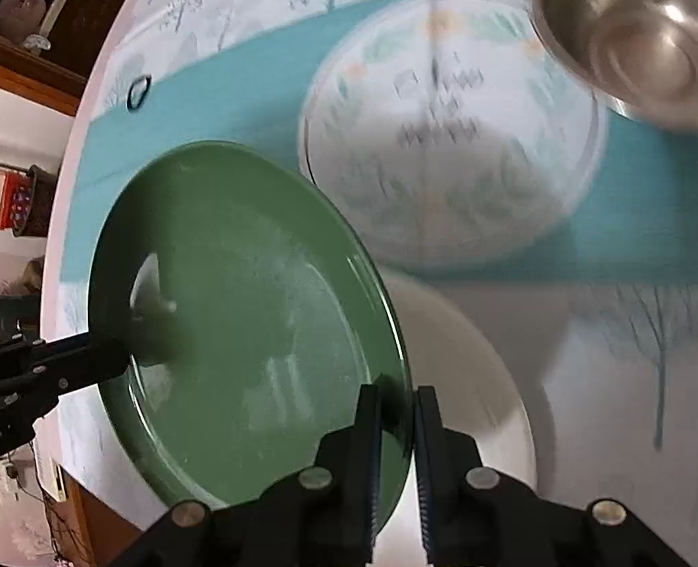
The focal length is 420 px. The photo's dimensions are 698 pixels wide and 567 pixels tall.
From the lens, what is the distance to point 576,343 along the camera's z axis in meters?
0.183

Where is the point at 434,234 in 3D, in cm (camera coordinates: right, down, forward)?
(4.7, -2.7, 22.5)

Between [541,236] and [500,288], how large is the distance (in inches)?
1.40

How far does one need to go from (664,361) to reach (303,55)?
32.1 cm

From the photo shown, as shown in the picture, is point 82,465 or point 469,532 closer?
point 469,532

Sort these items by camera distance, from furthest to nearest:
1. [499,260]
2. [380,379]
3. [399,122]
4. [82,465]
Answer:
[82,465] → [399,122] → [499,260] → [380,379]

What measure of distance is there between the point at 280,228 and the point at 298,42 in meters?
0.239

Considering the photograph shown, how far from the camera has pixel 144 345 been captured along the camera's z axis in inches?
7.23

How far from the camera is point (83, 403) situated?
0.396 meters

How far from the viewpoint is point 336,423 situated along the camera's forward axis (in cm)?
13.4

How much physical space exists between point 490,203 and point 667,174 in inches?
4.06

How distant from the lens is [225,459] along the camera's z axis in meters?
0.160

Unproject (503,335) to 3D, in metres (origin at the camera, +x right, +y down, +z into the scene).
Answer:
(0.079, 0.027, 0.201)

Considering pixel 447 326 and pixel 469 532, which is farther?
pixel 447 326

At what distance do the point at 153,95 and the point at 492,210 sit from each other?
1.269 ft

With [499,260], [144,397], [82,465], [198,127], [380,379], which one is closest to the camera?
[380,379]

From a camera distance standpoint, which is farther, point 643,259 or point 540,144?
point 540,144

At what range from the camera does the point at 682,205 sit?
0.161m

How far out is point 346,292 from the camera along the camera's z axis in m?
0.125

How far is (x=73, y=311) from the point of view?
0.422 metres

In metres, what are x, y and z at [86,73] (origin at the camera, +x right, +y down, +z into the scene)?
(-0.919, -0.709, 1.070)

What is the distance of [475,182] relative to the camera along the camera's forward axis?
0.217 metres

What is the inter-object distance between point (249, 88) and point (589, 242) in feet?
0.927
